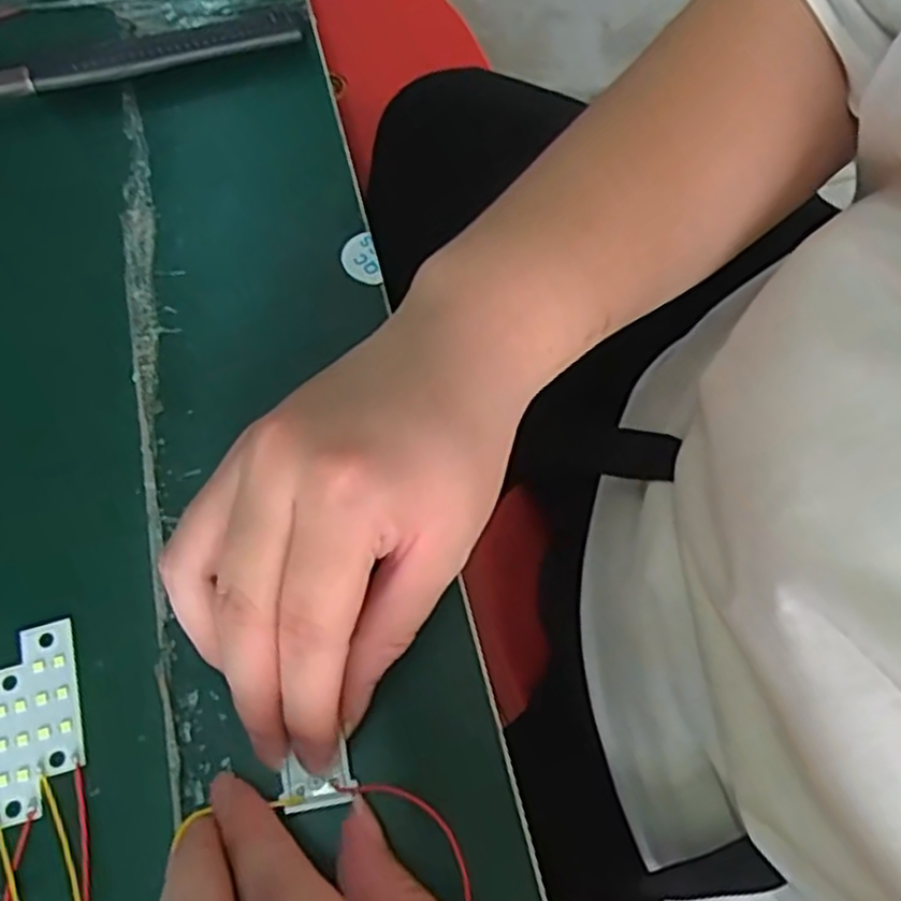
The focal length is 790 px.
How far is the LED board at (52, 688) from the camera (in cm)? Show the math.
Edge pixels: (44, 624), (61, 774)
True span: about 4.8 cm
Apparent span = sqrt((61 - 44)^2 + (774 - 624)^2) = 151 px
Distance = focal length * true span / apparent span = 790 * 4.8 / 151 = 25.1 cm
